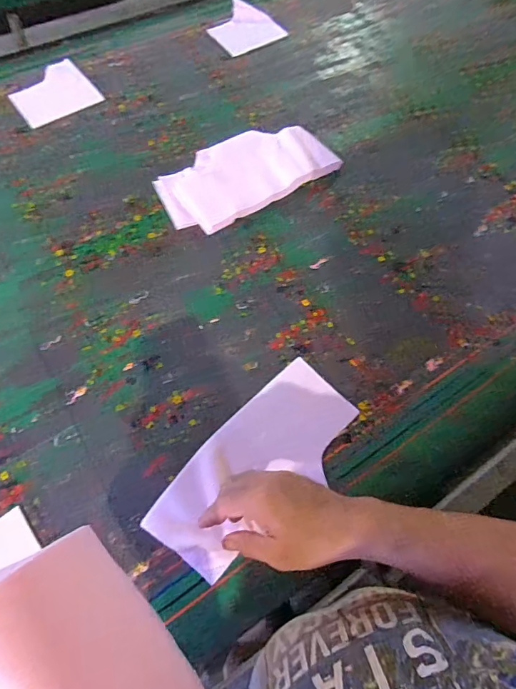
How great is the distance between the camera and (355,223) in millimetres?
803

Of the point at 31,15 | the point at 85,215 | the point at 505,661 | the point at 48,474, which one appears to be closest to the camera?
the point at 505,661

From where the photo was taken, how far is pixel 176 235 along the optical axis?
75.4 centimetres

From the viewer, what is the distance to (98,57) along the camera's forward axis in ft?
3.162

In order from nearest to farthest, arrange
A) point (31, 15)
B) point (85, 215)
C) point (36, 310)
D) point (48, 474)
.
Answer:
1. point (48, 474)
2. point (36, 310)
3. point (85, 215)
4. point (31, 15)

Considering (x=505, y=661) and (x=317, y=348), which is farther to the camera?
(x=317, y=348)

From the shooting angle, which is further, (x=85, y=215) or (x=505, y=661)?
(x=85, y=215)

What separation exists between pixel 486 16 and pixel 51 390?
1344 millimetres

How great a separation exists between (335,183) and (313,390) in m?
0.441

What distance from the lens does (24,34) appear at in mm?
977

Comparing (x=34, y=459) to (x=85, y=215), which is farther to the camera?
(x=85, y=215)

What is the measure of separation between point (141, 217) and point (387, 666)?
0.714 metres

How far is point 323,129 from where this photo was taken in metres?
0.913

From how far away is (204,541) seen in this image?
542mm

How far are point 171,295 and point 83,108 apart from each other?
0.499m

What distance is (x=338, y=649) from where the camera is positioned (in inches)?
14.42

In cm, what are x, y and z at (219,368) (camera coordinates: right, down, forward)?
(-6.0, 3.6, 65.5)

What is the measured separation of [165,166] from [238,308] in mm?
341

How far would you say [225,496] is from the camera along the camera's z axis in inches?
16.64

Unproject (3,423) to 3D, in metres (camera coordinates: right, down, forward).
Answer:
(-0.362, 0.111, 0.593)

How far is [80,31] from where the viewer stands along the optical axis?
1.049 meters

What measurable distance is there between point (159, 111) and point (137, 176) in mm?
194

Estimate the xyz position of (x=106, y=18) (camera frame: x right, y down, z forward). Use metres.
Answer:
(-0.387, -0.834, 1.072)
